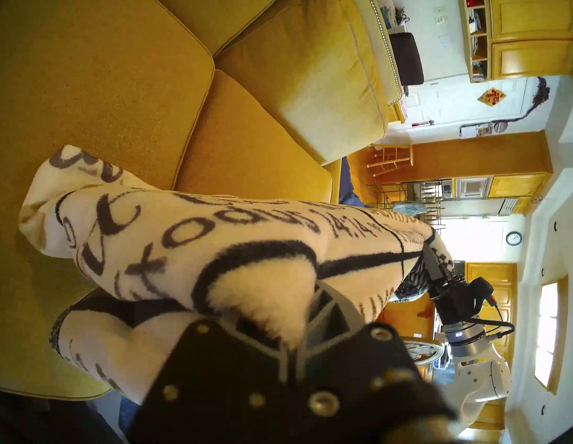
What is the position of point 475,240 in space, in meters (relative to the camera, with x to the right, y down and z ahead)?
(3.593, 0.374, 4.410)

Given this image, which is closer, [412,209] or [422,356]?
[422,356]

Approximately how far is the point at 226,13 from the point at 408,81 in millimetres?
1591

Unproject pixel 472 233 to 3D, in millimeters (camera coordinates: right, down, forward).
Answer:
(3464, 231, 4353)

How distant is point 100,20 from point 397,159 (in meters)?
3.70

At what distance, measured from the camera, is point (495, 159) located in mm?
2926

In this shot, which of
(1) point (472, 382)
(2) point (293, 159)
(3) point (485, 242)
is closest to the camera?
(1) point (472, 382)

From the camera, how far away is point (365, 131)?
2.898 feet

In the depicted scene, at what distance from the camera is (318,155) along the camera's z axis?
925mm

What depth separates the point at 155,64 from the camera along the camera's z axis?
388 mm

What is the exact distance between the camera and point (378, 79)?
2.604 ft

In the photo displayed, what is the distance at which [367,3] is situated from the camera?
0.65 m

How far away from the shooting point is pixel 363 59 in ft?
2.23

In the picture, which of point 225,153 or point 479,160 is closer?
point 225,153

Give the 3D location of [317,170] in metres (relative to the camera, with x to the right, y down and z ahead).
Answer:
(0.111, -0.179, 0.876)

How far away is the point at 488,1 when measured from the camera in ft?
4.04

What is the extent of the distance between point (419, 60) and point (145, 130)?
1.74m

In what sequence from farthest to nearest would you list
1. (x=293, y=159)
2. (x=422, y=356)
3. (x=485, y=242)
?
1. (x=485, y=242)
2. (x=422, y=356)
3. (x=293, y=159)

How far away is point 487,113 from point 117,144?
376.4 cm

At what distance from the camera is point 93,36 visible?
289 mm

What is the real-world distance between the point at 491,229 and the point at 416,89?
125.75 inches

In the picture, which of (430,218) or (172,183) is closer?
(172,183)

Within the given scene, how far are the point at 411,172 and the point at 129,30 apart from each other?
3.80 m
